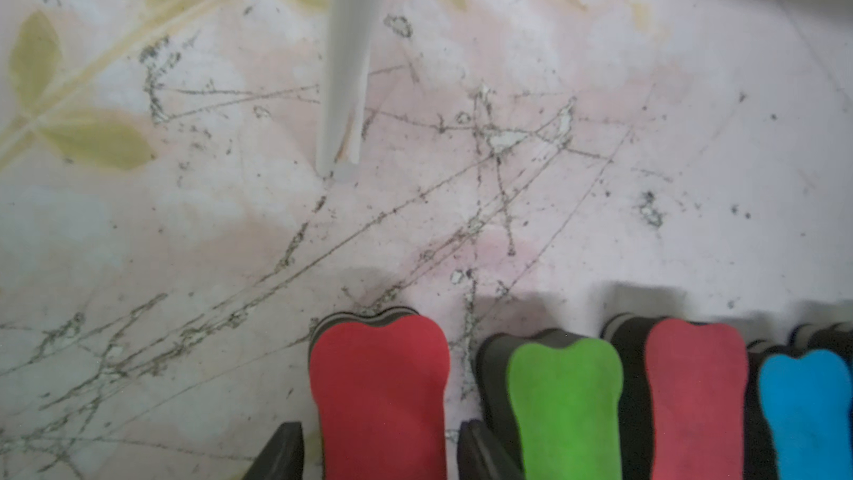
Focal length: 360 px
shift to point the jaws at the red eraser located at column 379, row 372: Left by 0.1cm / up by 1.8cm
fingertips to the red eraser along approach axis: 0.5cm
